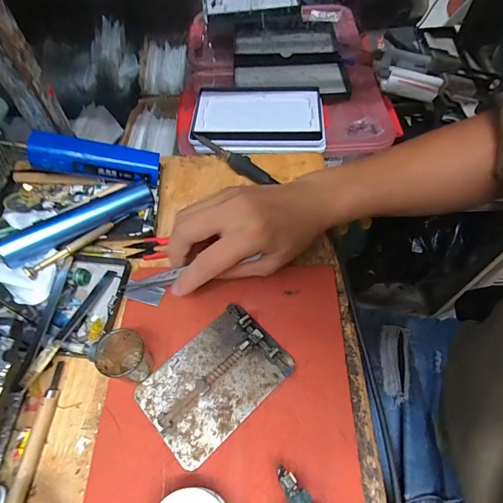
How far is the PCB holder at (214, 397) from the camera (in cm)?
29.5
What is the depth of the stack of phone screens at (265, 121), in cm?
50.6
